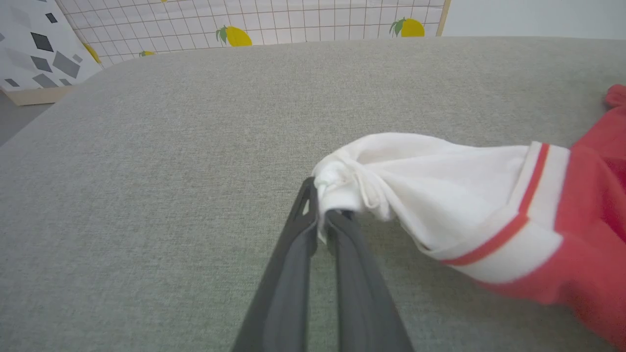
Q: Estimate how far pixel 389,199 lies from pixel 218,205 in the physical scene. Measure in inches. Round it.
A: My estimate is 4 inches.
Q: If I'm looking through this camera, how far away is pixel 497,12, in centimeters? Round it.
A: Estimated at 88 centimeters.
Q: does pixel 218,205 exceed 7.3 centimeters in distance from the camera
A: Yep.
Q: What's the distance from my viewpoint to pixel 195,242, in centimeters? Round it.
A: Roughly 14 centimeters.
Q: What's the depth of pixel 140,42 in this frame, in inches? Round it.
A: That's 33 inches.
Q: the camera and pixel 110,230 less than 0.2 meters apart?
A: Yep.
